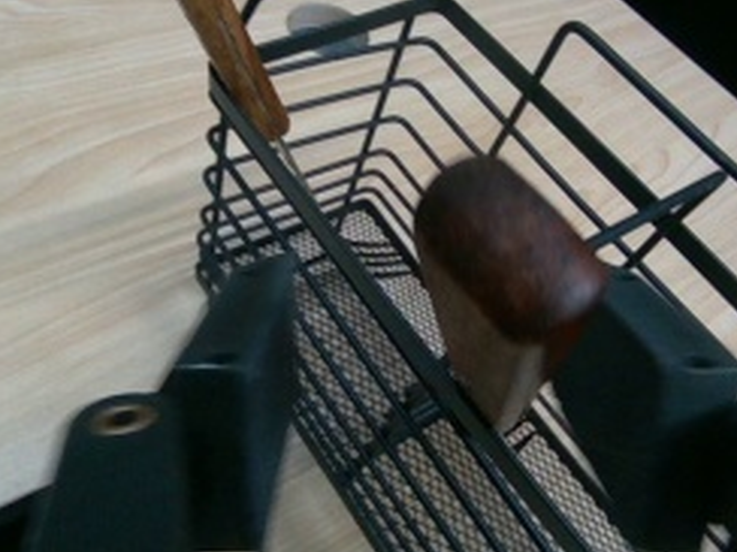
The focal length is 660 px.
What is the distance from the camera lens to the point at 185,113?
32.1 centimetres

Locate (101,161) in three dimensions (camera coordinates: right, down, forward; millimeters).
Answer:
(-119, -51, 292)

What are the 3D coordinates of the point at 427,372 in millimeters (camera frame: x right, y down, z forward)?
(11, 19, 128)

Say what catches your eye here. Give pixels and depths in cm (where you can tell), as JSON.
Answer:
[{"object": "light wooden handle", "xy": [212, 13], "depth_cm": 14.0}, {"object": "dark brown wooden handle", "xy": [499, 288]}]

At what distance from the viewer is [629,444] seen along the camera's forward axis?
0.260 ft

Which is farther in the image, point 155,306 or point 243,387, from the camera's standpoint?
point 155,306

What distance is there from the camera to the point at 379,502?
22.7 centimetres

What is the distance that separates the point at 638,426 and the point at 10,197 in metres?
0.268

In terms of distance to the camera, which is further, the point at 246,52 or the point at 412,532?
the point at 412,532

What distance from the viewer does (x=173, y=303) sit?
262 millimetres

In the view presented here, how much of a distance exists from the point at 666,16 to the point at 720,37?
0.118 metres

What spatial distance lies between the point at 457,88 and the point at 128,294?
0.226 m

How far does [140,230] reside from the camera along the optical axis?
27.6 centimetres

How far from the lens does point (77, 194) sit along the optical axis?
278 mm

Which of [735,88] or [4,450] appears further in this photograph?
[735,88]

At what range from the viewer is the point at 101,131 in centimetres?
30.1

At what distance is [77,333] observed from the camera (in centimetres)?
24.4
